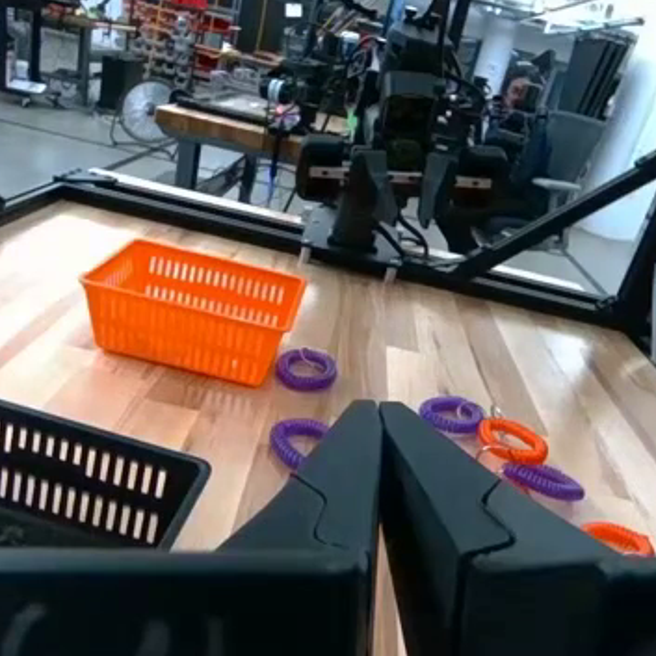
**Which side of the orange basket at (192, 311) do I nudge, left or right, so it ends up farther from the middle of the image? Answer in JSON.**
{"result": "right"}

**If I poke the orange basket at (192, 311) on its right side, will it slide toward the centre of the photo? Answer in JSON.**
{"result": "no"}

